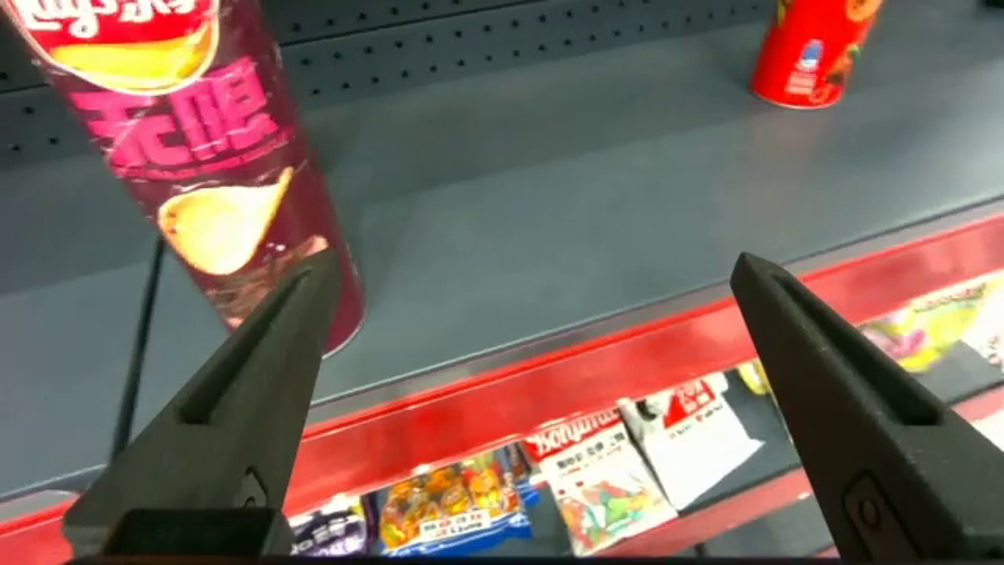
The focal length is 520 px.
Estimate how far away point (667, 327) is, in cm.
25.4
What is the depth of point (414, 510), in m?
0.57
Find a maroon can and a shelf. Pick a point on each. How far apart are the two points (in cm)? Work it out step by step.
Maroon can: pixel (220, 173), depth ≈ 17.2 cm
Shelf: pixel (598, 189), depth ≈ 33.0 cm
Offset across the image ≈ 15.9 cm
Depth offset = 33.0 − 17.2 = 15.8 cm
Distance = √(offset across the image² + depth offset²) = √(15.9² + 15.8²) = 22.4 cm
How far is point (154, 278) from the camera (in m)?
0.30
